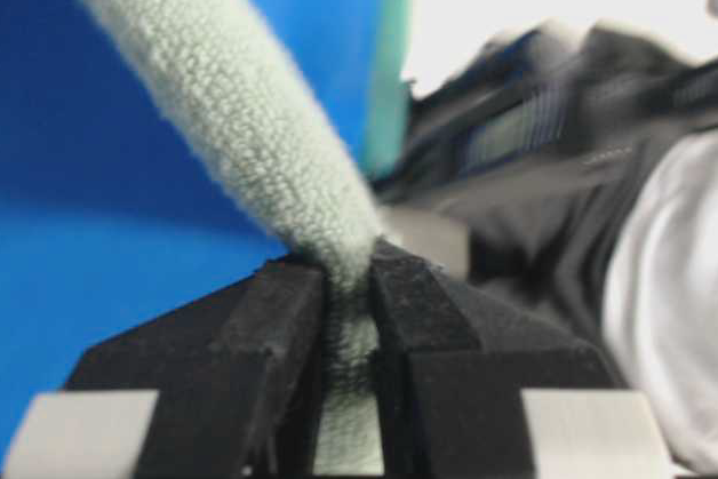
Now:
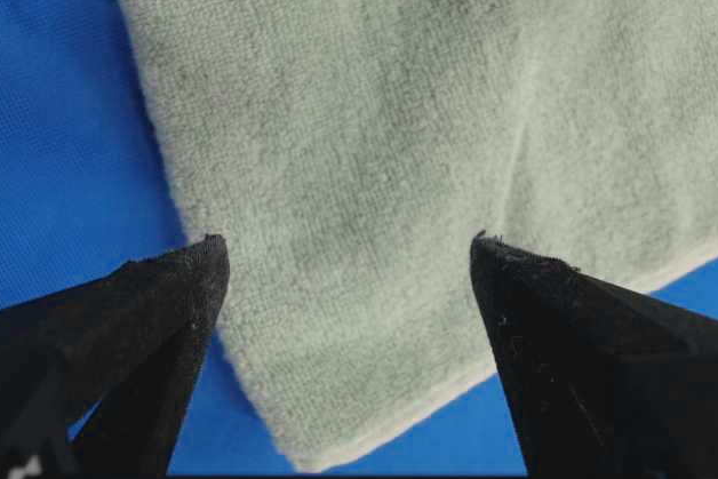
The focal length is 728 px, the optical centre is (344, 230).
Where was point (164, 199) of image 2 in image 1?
out of view
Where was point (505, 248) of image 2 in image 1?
on the gripper
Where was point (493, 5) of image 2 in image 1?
out of view
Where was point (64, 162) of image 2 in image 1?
out of view
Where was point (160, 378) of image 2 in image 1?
on the gripper
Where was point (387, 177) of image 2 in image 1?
out of view
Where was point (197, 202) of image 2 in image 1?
out of view
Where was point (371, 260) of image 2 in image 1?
out of view
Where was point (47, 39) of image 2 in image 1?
out of view
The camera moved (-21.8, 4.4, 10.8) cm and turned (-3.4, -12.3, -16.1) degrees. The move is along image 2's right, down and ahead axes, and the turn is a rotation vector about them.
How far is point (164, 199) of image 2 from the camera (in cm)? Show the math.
In image 1: out of view, so can't triangulate
Depth ≈ 22.7 cm
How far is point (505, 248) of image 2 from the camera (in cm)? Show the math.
In image 1: it moves with the camera, so can't triangulate
Depth ≈ 15.1 cm
